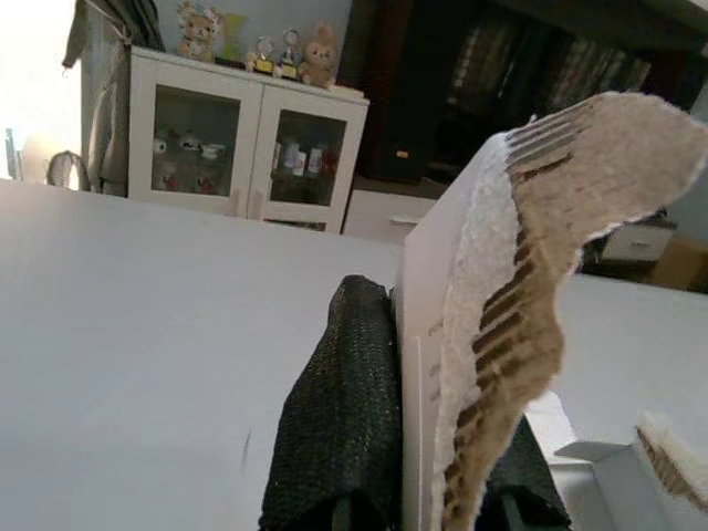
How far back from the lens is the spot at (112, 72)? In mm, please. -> 1249 mm from the camera.
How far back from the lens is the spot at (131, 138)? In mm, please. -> 1115 mm from the camera.
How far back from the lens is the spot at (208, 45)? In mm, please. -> 1248 mm from the camera.
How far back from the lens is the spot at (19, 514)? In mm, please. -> 204 mm from the camera.
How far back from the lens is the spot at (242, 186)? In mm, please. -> 1256 mm from the camera.
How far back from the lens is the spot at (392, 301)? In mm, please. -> 82 mm from the camera.
